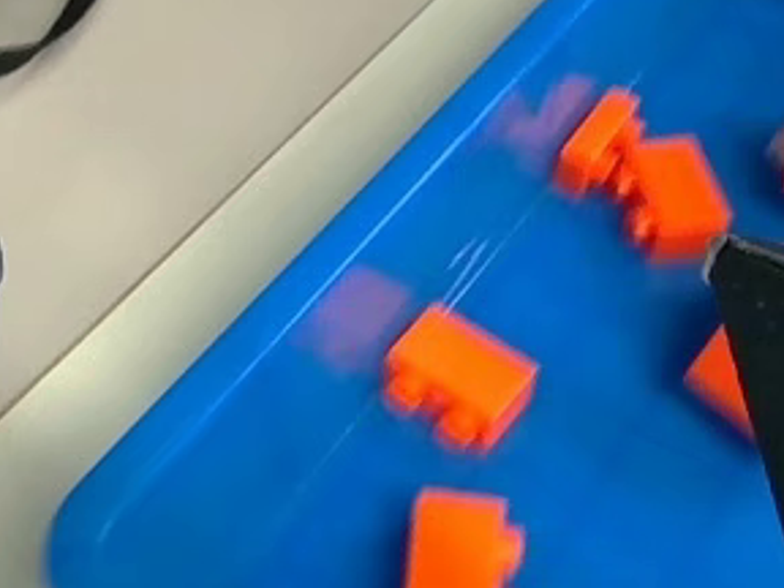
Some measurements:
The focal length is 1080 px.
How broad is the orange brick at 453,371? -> 0.030 meters.
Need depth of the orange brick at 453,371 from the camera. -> 0.235 meters.
